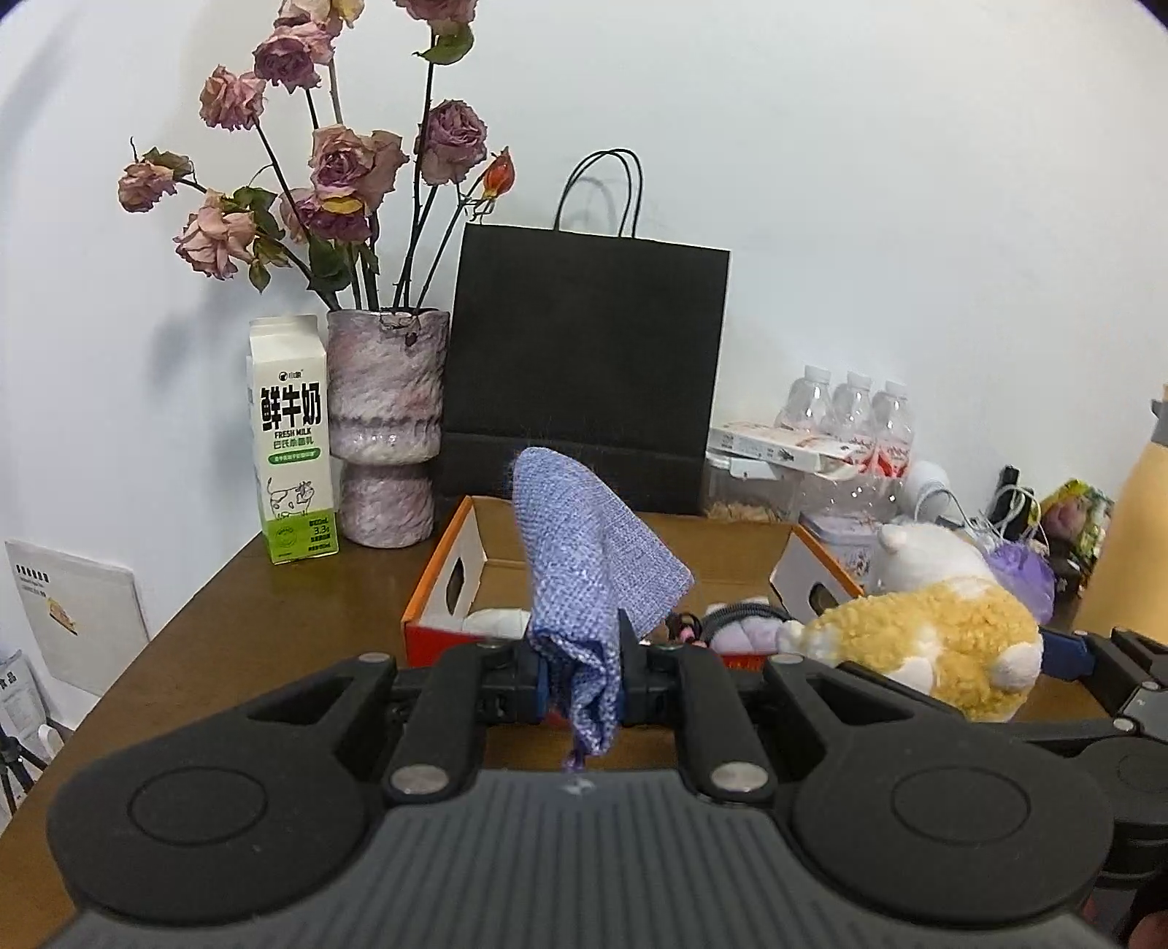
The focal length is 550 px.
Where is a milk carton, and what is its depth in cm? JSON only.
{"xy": [293, 446], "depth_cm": 45.1}
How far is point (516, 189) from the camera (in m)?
0.537
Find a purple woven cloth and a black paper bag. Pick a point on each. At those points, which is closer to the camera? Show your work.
Purple woven cloth: at (585, 577), depth ≈ 12.0 cm
Black paper bag: at (585, 366), depth ≈ 49.5 cm
Compare the depths: 12.0 < 49.5
Answer: purple woven cloth
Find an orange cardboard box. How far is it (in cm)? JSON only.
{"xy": [439, 585], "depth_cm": 36.2}
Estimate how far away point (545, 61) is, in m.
0.486
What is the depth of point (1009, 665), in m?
0.134
